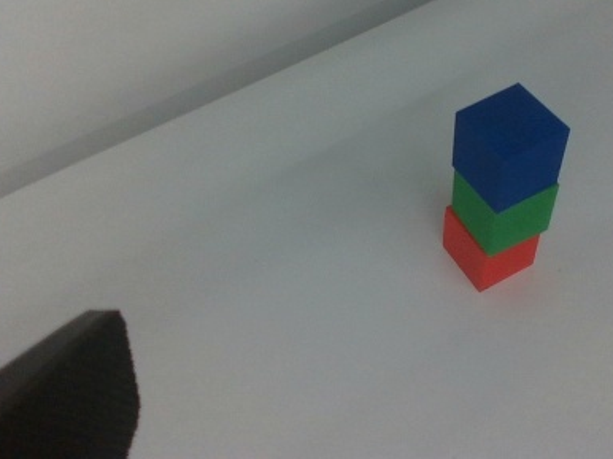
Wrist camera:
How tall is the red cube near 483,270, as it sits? 4.2cm.
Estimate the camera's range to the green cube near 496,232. 46.5cm.
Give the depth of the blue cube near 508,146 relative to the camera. 41.5cm.
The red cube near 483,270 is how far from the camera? 50.0cm.
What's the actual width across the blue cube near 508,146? 7.2cm.
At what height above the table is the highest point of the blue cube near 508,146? 14.8cm.
